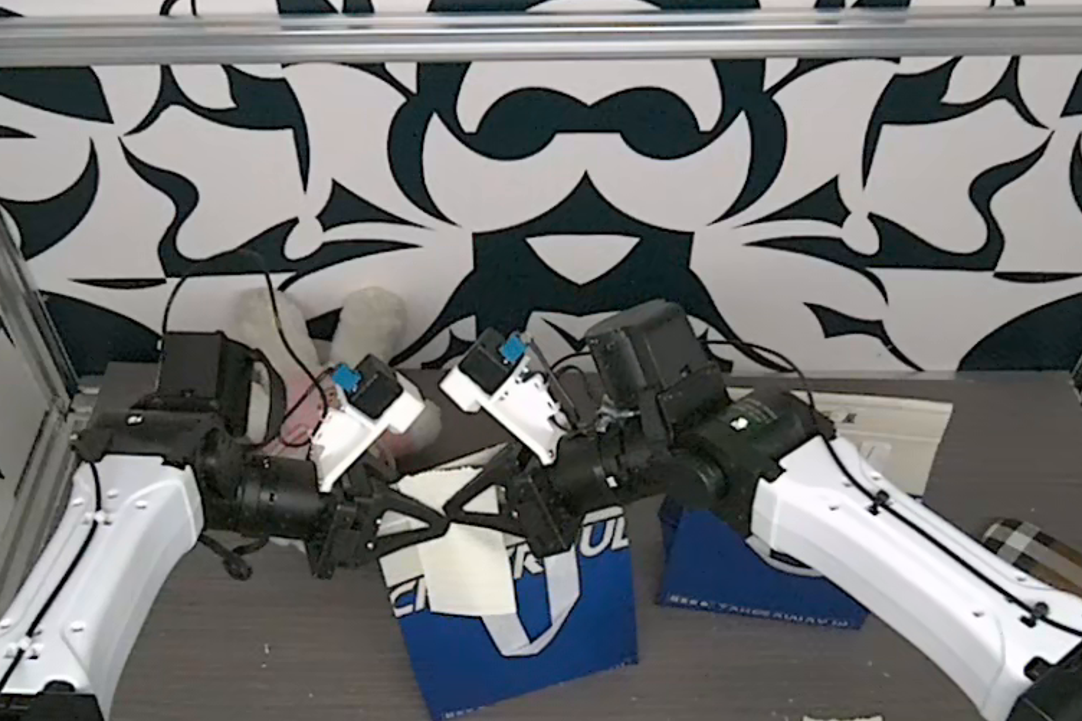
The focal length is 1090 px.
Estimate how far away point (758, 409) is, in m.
0.643
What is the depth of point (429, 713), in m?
0.949
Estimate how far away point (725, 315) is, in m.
1.213
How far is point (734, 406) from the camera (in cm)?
64.9
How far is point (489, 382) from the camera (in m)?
0.716
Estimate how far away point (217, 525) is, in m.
0.730
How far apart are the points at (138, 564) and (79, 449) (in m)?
0.095
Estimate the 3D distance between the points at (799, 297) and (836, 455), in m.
0.631
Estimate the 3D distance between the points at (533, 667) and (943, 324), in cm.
66.3
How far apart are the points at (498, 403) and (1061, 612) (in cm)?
36.1
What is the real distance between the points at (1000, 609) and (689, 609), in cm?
49.1
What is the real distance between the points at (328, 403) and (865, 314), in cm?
71.5
